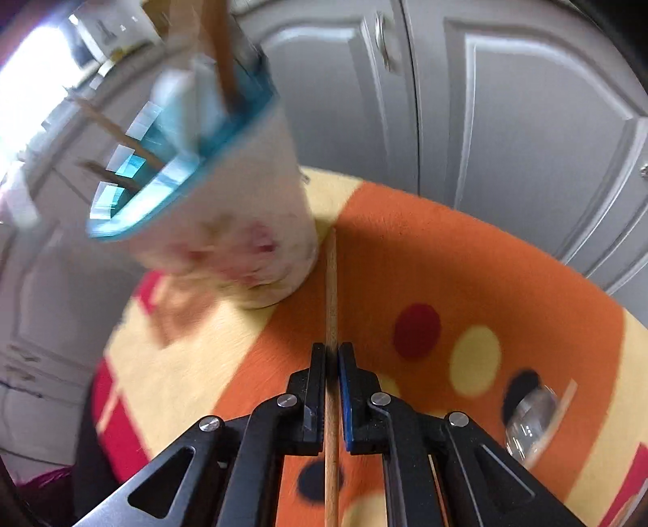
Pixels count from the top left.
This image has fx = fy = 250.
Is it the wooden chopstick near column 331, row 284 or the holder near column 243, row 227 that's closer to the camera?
The holder is in front.
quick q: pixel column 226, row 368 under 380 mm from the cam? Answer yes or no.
yes
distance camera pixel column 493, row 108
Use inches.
Around 9.3 in.
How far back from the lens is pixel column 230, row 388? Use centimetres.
Depth: 15.3 cm.
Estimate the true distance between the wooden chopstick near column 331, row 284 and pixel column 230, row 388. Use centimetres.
Best guess: 9.9 cm.
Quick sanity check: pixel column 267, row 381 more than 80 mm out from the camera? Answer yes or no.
yes
